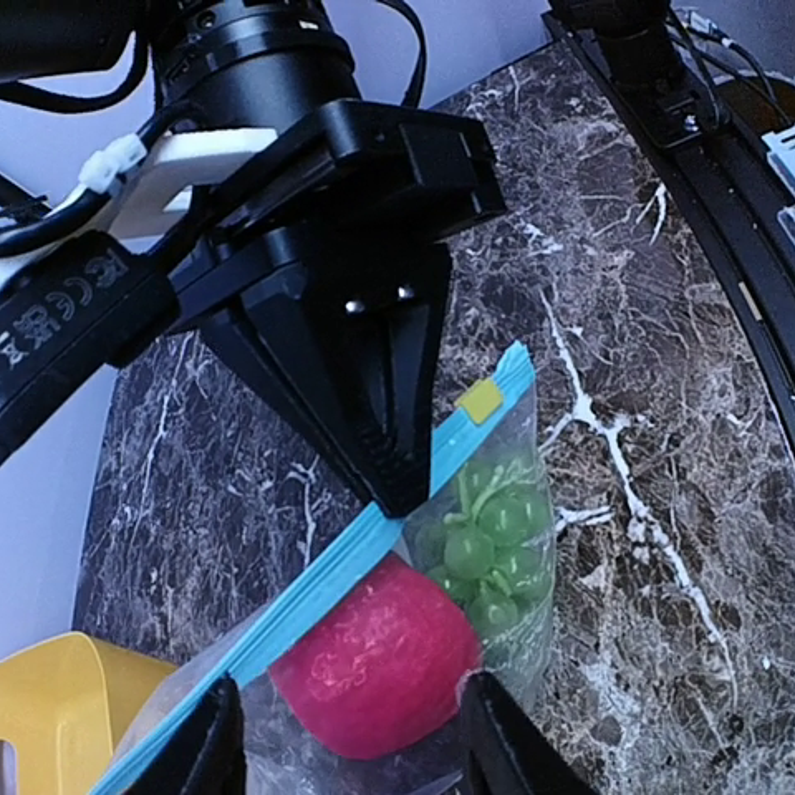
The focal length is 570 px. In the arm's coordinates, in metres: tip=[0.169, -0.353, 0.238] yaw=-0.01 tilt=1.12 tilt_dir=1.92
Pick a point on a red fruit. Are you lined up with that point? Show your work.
Red fruit: at (371, 683)
Where the gripper would land, going straight down: (613, 695)
Error right in the image ≈ -0.034 m
Error up in the image ≈ 0.009 m
Image right, in the arm's axes = (cos(yaw), sin(yaw)) = (cos(-0.01), sin(-0.01)) = (1.000, -0.010)
Image up, in the arm's axes = (-sin(yaw), cos(yaw)) = (0.010, 1.000)
Move = error right × image right + error up × image up = -0.034 × (1.000, -0.010) + 0.009 × (0.010, 1.000) = (-0.034, 0.009) m
Goal = tip + move = (0.169, -0.353) + (-0.034, 0.009) = (0.135, -0.344) m
Distance to move = √((-0.034)² + 0.009²) = 0.035 m
Lined up (within 0.02 m)? 0.035 ≥ 0.02, so no
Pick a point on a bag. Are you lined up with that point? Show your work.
Bag: at (481, 537)
Where the gripper would land, going straight down: (613, 695)
Error right in the image ≈ -0.015 m
Error up in the image ≈ 0.062 m
Image right, in the arm's axes = (cos(yaw), sin(yaw)) = (cos(-0.01), sin(-0.01)) = (1.000, -0.010)
Image up, in the arm's axes = (-sin(yaw), cos(yaw)) = (0.010, 1.000)
Move = error right × image right + error up × image up = -0.015 × (1.000, -0.010) + 0.062 × (0.010, 1.000) = (-0.014, 0.062) m
Goal = tip + move = (0.169, -0.353) + (-0.014, 0.062) = (0.155, -0.291) m
Distance to move = √((-0.014)² + 0.062²) = 0.064 m
Lined up (within 0.02 m)? 0.064 ≥ 0.02, so no
